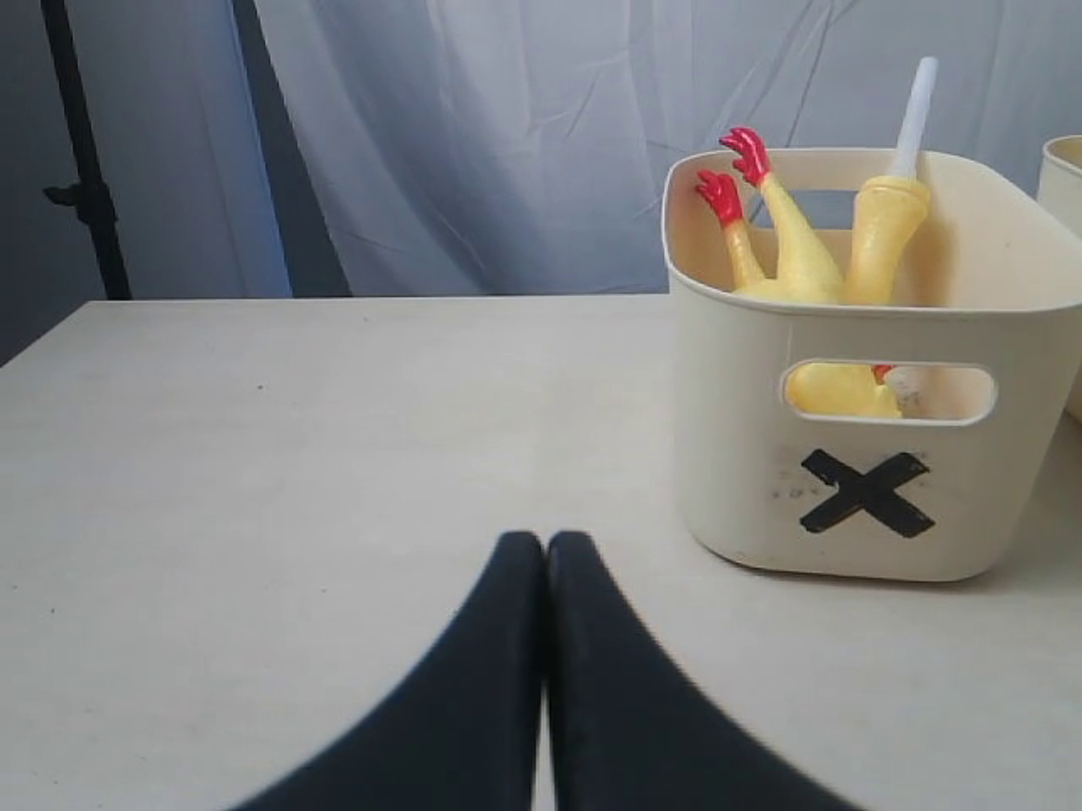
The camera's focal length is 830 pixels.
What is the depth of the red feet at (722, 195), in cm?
53.1
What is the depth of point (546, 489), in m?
0.466
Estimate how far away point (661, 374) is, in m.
0.578
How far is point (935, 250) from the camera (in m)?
0.512
